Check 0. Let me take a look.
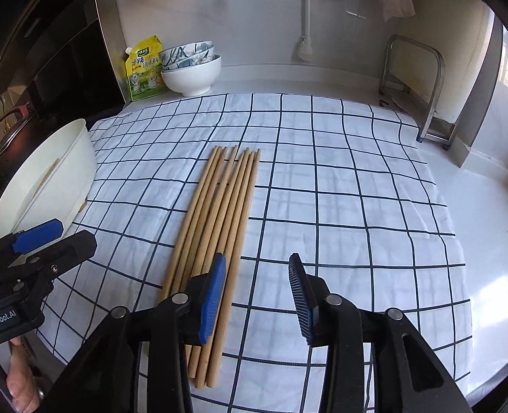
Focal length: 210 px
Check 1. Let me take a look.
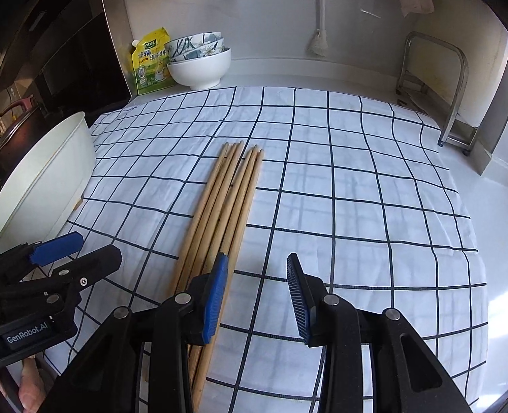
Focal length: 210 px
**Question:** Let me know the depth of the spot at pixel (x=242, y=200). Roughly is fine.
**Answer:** 172 mm

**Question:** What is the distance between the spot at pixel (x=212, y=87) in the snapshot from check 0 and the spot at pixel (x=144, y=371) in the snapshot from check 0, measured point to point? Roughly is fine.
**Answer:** 516 mm

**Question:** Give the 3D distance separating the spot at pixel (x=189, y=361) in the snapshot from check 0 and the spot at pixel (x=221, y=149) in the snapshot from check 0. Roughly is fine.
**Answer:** 229 mm

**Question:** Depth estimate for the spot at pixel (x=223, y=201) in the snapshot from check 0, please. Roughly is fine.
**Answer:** 195 mm

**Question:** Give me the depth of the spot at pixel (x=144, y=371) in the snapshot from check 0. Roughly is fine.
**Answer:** 102 mm

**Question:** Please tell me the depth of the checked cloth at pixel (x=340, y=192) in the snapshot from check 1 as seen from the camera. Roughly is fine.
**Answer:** 173 mm

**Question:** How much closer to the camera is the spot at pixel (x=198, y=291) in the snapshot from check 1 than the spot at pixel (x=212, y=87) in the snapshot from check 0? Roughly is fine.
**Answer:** 338 mm

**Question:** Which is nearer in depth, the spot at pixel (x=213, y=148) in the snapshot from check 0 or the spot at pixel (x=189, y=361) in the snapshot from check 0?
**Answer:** the spot at pixel (x=189, y=361) in the snapshot from check 0

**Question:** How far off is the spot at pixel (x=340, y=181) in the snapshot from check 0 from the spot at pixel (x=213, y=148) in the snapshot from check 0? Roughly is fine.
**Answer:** 155 mm

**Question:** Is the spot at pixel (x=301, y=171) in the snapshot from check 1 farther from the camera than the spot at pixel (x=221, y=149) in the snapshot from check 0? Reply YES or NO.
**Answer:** NO

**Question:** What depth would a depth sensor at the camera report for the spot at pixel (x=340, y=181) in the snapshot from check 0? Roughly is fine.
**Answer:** 206 mm

